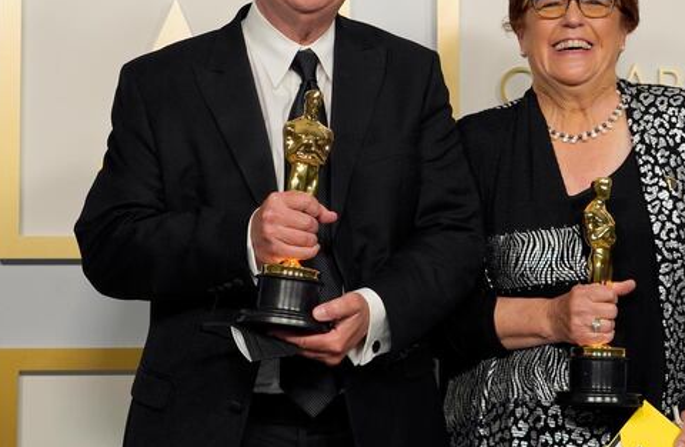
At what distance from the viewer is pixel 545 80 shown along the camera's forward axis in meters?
2.04

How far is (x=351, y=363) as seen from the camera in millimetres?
1736

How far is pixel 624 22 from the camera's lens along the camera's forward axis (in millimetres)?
2027

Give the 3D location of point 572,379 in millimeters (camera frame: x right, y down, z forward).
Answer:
(334, 226, 1817)

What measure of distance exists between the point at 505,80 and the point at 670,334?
3.00ft

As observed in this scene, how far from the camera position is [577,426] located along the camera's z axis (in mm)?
1889

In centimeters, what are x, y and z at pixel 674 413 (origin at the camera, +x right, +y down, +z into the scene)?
(51, 29, 191)

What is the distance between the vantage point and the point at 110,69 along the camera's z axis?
2672 mm

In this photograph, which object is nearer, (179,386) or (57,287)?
(179,386)

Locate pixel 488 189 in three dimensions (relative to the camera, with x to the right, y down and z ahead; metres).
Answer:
(0.23, -0.05, 2.00)

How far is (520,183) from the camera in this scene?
6.50ft

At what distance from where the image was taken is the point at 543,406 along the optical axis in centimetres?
190

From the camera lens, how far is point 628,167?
1.96m

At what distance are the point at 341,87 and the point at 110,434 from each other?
117 cm

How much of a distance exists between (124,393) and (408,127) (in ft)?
3.65

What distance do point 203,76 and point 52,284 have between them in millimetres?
995

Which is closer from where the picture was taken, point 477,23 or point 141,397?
point 141,397

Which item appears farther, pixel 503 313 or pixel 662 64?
pixel 662 64

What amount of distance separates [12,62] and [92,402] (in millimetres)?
723

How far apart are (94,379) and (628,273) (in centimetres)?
123

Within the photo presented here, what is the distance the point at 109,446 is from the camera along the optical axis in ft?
8.74
